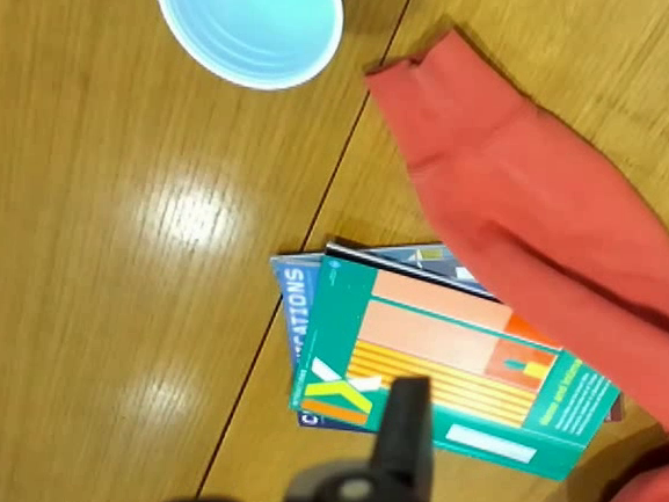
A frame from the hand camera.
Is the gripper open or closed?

It's hard to tell, because only a blurry dark part of it can be seen at the bottom of the photo.

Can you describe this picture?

It looks down on a wooden surface with a small stack of booklets or magazines, a red piece of clothing lying partly over them, a pale round container at the top, and a blurry dark gripper part at the bottom.

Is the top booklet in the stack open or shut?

It is shut, with its cover showing.

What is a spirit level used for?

It is used to check whether a surface is perfectly horizontal or vertical.

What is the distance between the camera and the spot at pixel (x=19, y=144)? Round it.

approx. 71 centimeters

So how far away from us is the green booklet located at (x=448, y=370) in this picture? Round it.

approx. 74 centimeters

